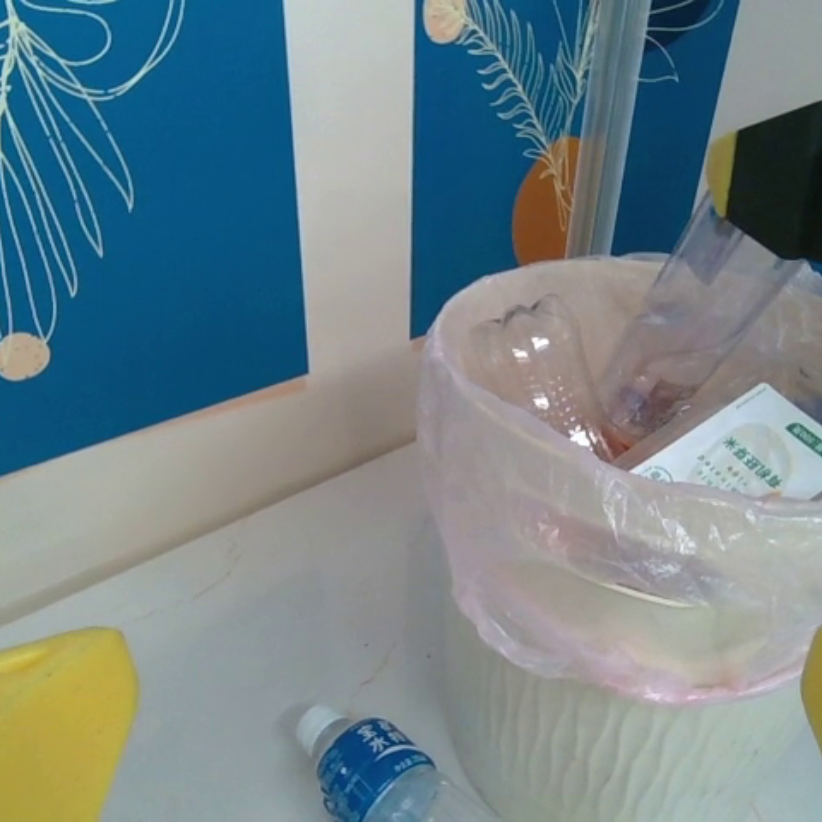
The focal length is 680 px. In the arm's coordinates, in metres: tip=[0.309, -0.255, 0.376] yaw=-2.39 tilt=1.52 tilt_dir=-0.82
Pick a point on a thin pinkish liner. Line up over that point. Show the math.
Thin pinkish liner: at (507, 565)
Going straight down, the gripper lands: below the picture
Error right in the picture: about 0.021 m
Error up in the picture: about 0.141 m
Picture right, in the arm's axes = (cos(yaw), sin(yaw)) = (cos(-2.39), sin(-2.39)) = (-0.731, -0.683)
Picture up, in the arm's axes = (-sin(yaw), cos(yaw)) = (0.683, -0.731)
Move = error right * picture right + error up * picture up = 0.021 * (-0.731, -0.683) + 0.141 * (0.683, -0.731) = (0.081, -0.117) m
Target = tip + move = (0.309, -0.255) + (0.081, -0.117) = (0.390, -0.372) m
Length of the move = sqrt(0.081^2 + (-0.117)^2) = 0.142 m
Lined up before the move (within 0.02 m)? 0.142 >= 0.02, so no
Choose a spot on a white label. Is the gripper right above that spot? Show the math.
White label: at (749, 449)
Going straight down, the gripper lands: below the picture
Error right in the picture: about 0.133 m
Error up in the picture: about 0.196 m
Picture right, in the arm's axes = (cos(yaw), sin(yaw)) = (cos(-2.39), sin(-2.39)) = (-0.731, -0.683)
Picture up, in the arm's axes = (-sin(yaw), cos(yaw)) = (0.683, -0.731)
Move = error right * picture right + error up * picture up = 0.133 * (-0.731, -0.683) + 0.196 * (0.683, -0.731) = (0.037, -0.234) m
Target = tip + move = (0.309, -0.255) + (0.037, -0.234) = (0.346, -0.489) m
Length of the move = sqrt(0.037^2 + (-0.234)^2) = 0.237 m
Lined up (within 0.02 m)? 0.237 >= 0.02, so no
